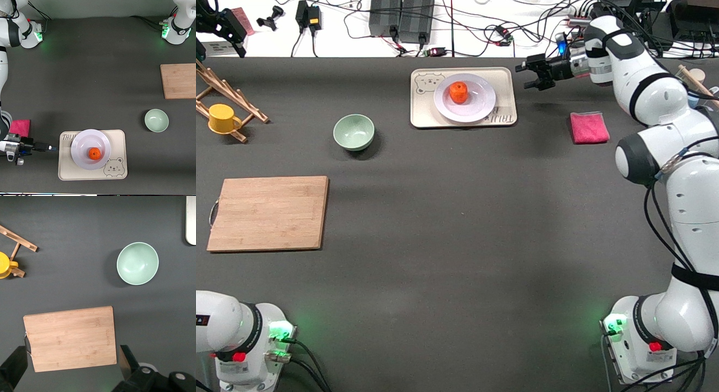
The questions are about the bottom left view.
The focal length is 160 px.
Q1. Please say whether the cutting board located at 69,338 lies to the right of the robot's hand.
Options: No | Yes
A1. No

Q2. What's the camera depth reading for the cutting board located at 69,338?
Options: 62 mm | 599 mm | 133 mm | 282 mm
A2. 599 mm

